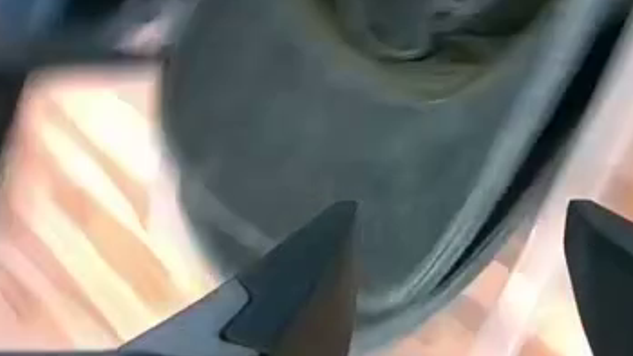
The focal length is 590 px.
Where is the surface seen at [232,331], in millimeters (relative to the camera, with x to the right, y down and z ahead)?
(-8, 16, 65)

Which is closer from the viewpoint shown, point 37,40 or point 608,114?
point 37,40

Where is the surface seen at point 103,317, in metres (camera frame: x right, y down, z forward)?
(-0.193, 0.128, 0.598)

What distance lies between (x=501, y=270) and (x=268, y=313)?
0.28 meters

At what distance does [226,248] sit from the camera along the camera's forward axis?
0.24 metres

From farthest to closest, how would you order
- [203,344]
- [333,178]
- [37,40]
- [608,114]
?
[608,114]
[333,178]
[37,40]
[203,344]

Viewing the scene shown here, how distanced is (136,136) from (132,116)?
0.02 metres

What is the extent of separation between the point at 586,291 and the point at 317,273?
1.82 inches

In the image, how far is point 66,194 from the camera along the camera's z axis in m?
0.65

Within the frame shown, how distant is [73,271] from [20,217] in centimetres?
12.8

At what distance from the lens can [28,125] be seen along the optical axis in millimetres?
714

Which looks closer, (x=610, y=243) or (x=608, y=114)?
(x=610, y=243)

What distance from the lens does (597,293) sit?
88 mm

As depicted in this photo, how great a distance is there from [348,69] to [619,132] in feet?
0.49

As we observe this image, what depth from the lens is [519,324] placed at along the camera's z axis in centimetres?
31.5

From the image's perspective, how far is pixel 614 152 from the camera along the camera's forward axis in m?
0.28

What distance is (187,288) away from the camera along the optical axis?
1.686 ft

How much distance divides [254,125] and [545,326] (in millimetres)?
189

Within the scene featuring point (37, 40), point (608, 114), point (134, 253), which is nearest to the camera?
point (37, 40)

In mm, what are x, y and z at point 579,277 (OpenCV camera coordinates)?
(44, 17, 95)

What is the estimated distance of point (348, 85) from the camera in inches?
9.08

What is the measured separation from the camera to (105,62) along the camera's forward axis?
19.8cm

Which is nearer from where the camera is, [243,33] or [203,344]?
[203,344]
